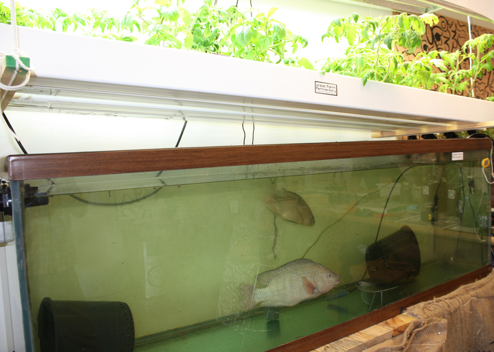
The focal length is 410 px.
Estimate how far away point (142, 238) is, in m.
1.343
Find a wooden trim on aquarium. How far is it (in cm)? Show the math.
Location: (219, 157)
Endpoints: (7, 164), (488, 142)
Size in pixels = sqrt((488 - 7)**2 + (164 - 142)**2) = 482 px
Actual size ~ 155.1 cm
Distance = focal length * actual size / size in pixels = 410 * 155.1 / 482 = 131.9 cm
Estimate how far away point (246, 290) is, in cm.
155.2
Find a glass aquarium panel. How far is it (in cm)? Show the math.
Location: (252, 243)
Endpoints: (25, 266), (488, 221)
Size in pixels = sqrt((488 - 25)**2 + (266 - 221)**2) = 465 px
Actual size ~ 172.4 cm
Distance = focal length * actual size / size in pixels = 410 * 172.4 / 465 = 152.0 cm
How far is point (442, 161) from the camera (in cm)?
208.1
